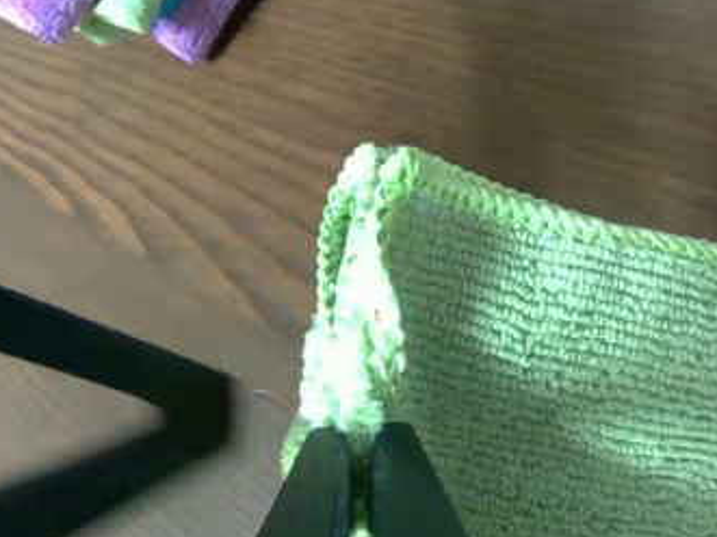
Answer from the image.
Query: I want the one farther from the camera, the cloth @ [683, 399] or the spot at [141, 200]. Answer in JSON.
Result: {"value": "spot at [141, 200]"}
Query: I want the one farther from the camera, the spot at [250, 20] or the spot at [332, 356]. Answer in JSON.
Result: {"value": "spot at [250, 20]"}
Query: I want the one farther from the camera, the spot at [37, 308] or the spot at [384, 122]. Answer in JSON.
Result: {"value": "spot at [384, 122]"}
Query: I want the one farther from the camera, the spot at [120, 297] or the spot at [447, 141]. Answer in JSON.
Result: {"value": "spot at [120, 297]"}
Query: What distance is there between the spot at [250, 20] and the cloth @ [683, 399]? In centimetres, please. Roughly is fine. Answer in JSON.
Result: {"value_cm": 26}
